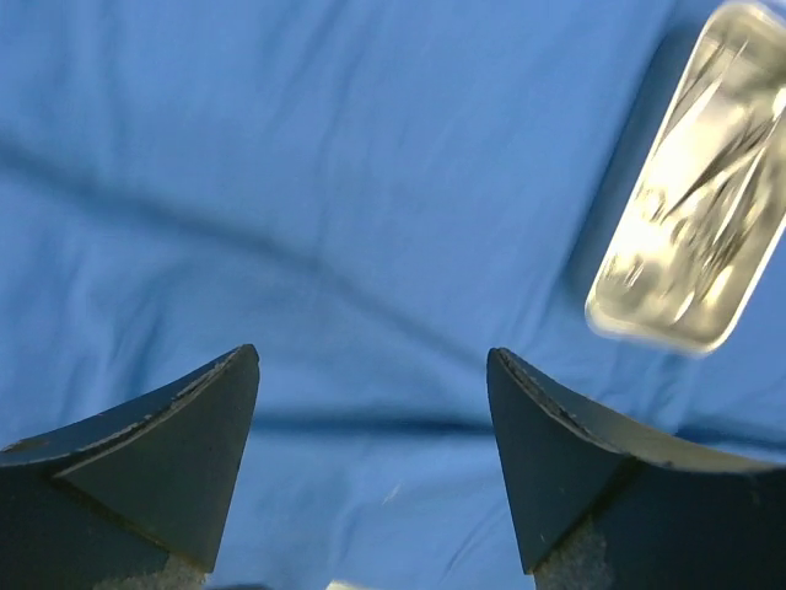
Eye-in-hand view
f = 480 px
Projected onto the approach axis, the distance from the fingertips to the blue cloth located at [348, 187] comes to eighteen centimetres.
To be in line with the peeking steel tray located at [700, 228], the fingertips should slide twenty-eight centimetres to the right.
The blue cloth located at [348, 187] lies to the gripper's left.
Ignoring sideways offset, the peeking steel tray located at [700, 228] is ahead of the fingertips along the approach axis by twenty-three centimetres.
